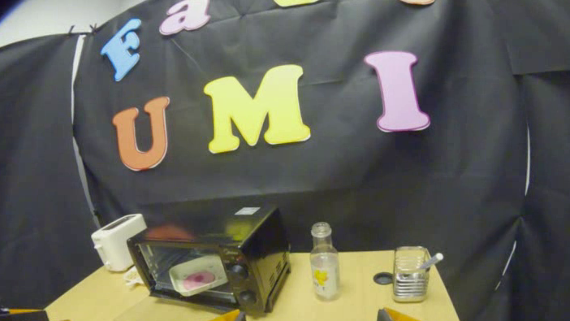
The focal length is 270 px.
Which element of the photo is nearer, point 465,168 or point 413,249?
point 413,249

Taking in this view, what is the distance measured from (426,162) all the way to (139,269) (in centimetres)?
87.3

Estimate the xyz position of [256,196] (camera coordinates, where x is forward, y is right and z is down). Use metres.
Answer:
(0.862, -0.097, 0.133)

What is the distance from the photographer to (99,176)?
3.296 feet

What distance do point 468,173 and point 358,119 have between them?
0.398 metres

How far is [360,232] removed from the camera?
0.778 m

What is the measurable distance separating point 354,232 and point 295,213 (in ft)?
0.675

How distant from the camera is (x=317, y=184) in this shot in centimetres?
80.5

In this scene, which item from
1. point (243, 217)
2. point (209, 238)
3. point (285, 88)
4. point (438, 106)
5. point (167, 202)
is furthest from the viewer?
point (167, 202)

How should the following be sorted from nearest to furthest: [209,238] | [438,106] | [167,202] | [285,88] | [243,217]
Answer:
[209,238] < [243,217] < [438,106] < [285,88] < [167,202]

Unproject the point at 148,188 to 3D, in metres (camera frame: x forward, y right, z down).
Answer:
(0.954, -0.558, 0.102)

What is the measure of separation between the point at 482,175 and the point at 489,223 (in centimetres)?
19.5

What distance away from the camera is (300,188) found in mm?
821

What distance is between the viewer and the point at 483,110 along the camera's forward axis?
2.103ft

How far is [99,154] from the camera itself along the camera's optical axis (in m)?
0.985

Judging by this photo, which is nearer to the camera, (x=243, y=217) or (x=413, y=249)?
(x=413, y=249)

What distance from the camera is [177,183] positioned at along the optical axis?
92.2cm

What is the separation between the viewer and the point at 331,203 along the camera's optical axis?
0.798 m

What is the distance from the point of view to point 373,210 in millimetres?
763

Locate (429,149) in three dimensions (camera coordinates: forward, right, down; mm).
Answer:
(703, 431, -59)

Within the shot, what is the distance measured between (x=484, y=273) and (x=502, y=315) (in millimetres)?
267

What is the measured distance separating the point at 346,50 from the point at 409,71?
0.207 meters

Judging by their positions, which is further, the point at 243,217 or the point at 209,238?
the point at 243,217
